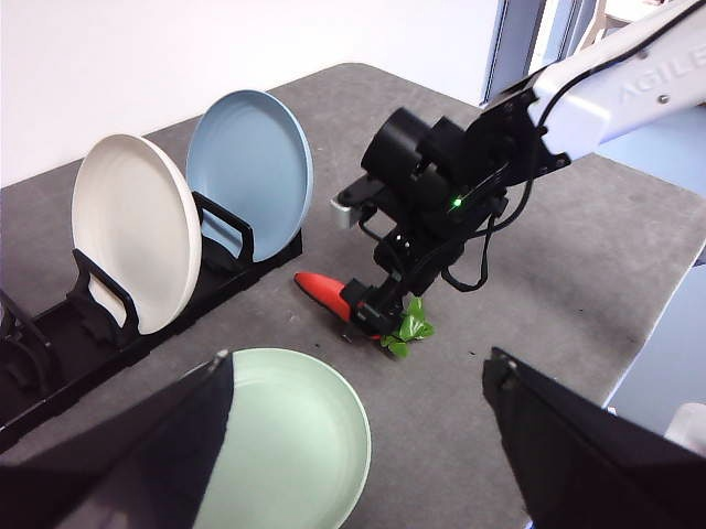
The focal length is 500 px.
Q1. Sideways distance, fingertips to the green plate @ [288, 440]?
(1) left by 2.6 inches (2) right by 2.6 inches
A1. 1

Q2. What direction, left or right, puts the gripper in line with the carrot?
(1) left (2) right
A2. 1

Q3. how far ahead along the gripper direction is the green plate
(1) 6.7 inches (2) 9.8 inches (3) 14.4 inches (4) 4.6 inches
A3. 2

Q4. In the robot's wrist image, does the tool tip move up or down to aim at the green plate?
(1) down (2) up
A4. 1

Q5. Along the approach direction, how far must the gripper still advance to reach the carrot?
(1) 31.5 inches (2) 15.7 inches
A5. 2

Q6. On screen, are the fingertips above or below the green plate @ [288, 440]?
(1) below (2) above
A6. 2

